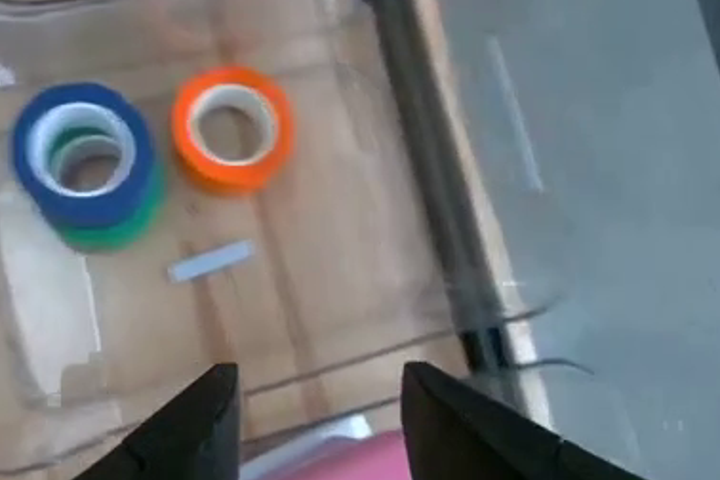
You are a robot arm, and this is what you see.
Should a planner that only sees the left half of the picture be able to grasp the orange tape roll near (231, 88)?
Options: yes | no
yes

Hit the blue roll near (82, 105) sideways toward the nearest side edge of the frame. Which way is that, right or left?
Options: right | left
left

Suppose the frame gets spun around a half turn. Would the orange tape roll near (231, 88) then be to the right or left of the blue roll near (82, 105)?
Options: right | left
left

